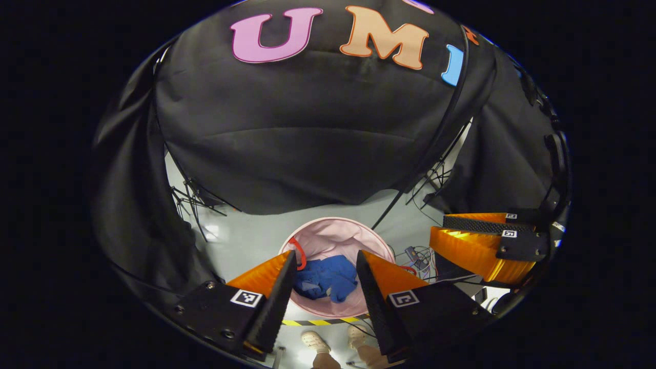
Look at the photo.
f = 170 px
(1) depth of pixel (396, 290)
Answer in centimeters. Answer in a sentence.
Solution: Pixel (396, 290) has a depth from the camera of 7.5 centimeters.
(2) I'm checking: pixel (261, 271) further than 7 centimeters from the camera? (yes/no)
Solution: yes
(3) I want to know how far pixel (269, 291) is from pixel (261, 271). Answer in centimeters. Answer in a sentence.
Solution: Pixel (269, 291) and pixel (261, 271) are 2.9 centimeters apart.
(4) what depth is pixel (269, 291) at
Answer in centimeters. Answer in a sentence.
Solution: The estimated depth of pixel (269, 291) from the camera is 7.6 centimeters.
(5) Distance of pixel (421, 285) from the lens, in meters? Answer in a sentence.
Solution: From where the picture was taken, pixel (421, 285) is about 0.077 meters away.
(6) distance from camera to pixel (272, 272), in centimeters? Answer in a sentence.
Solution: In this image, the depth of pixel (272, 272) is roughly 10.2 centimeters.
